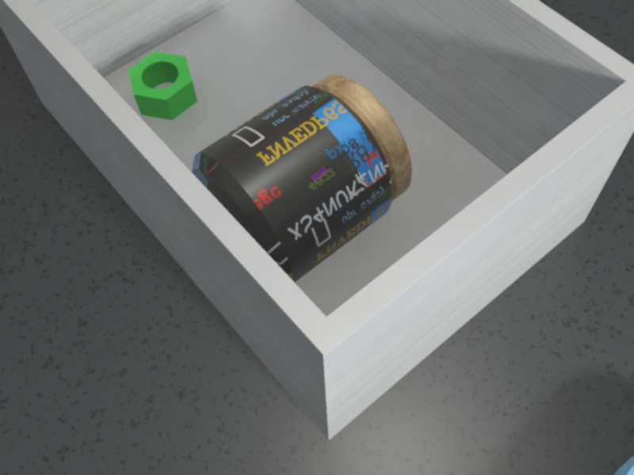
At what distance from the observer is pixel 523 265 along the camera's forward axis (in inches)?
15.70

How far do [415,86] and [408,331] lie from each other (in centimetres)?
20.1

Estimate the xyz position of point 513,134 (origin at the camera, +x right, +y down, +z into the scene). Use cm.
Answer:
(11.3, -5.9, 41.7)

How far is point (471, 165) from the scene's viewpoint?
1.475 ft

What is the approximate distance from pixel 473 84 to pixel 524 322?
0.140m

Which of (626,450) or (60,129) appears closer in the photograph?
(626,450)

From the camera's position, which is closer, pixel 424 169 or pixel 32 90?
pixel 424 169

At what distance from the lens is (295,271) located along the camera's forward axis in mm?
366

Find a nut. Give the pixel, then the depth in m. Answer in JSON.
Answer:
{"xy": [158, 75], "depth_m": 0.485}

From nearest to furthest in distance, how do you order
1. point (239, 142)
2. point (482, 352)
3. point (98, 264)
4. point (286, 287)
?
point (286, 287), point (239, 142), point (482, 352), point (98, 264)

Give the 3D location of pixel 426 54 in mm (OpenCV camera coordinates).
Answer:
(67, -111, 438)

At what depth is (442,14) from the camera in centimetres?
40.4

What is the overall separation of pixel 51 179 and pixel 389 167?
0.726ft

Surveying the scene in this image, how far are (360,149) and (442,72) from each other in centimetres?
10.7

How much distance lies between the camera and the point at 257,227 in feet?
1.139

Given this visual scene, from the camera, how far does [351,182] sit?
1.186ft

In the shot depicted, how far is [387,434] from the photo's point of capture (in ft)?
1.213

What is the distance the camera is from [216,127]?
1.546 ft
